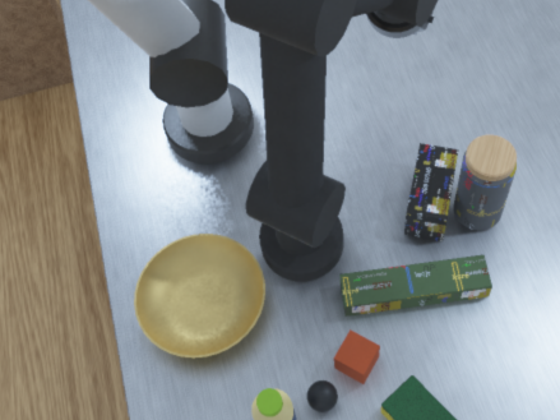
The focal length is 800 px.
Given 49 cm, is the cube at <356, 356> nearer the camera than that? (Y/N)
N
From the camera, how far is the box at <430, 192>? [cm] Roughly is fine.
The camera is 111 cm from the box at <430, 192>.
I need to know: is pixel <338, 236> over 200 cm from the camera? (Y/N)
N
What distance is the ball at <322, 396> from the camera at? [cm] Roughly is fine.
Roughly 102 cm from the viewpoint.
